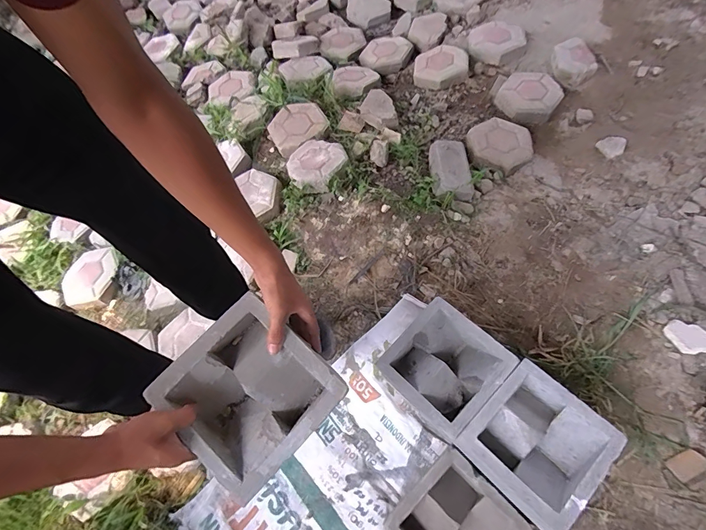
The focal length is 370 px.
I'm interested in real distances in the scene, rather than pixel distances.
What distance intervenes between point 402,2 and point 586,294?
148.4 cm

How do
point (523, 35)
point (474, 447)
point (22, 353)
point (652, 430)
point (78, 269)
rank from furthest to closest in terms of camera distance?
point (523, 35)
point (78, 269)
point (652, 430)
point (474, 447)
point (22, 353)

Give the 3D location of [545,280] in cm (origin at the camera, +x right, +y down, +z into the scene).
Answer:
(50.2, 4.1, 97.0)

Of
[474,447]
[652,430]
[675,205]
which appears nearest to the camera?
[474,447]

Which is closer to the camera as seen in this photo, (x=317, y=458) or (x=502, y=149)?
(x=317, y=458)

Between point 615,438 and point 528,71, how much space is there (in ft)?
4.176

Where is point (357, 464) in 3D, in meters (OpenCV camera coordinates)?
(0.009, 0.456, 0.852)

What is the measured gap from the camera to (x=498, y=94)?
134.6cm

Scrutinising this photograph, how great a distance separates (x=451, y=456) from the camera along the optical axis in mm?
745

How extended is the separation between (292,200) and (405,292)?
1.535ft

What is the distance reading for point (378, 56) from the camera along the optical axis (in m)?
1.504

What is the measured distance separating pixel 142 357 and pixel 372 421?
52.5 centimetres

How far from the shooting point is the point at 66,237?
1.330 meters

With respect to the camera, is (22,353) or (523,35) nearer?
(22,353)

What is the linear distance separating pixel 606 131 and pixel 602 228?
1.411 ft

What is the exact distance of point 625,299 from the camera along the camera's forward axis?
0.937 m

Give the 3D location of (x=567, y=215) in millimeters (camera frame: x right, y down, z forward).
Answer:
(643, -148, 1114)

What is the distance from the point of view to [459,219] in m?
1.084

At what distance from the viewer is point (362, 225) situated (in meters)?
1.120

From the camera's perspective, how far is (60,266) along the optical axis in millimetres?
1300

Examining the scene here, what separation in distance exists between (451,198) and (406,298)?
32.8 centimetres

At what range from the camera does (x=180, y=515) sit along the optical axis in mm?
864

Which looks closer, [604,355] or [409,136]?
[604,355]
